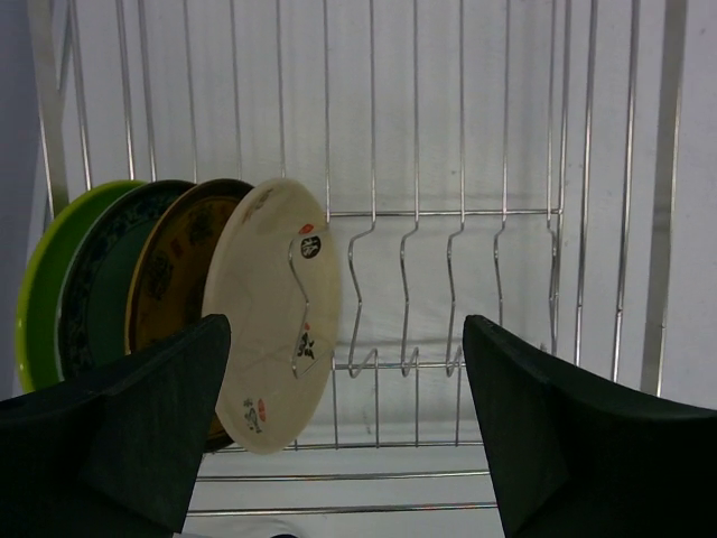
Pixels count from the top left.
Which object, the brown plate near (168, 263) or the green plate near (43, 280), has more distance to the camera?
brown plate
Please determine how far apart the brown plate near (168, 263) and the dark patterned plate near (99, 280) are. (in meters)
0.030
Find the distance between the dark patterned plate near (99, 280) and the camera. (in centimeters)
19.1
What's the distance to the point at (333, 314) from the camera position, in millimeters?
301
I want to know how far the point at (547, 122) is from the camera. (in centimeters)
31.0
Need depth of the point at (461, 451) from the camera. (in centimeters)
34.0
